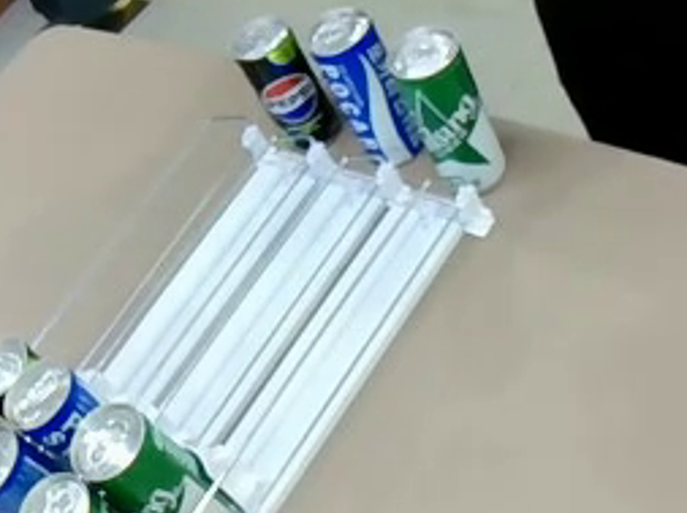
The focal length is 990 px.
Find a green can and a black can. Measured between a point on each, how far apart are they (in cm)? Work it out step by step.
Green can: at (441, 96), depth ~ 66.5 cm
Black can: at (264, 50), depth ~ 75.4 cm
Offset in the image plane ~ 14.5 cm
Depth offset = 75.4 - 66.5 = 8.9 cm
Distance = sqrt(offset in the image plane**2 + depth offset**2) = sqrt(14.5**2 + 8.9**2) = 17.0 cm
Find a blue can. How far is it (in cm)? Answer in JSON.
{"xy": [348, 55], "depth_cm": 69.5}
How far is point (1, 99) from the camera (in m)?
1.108
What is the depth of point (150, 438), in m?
0.569
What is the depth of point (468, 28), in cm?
219.8
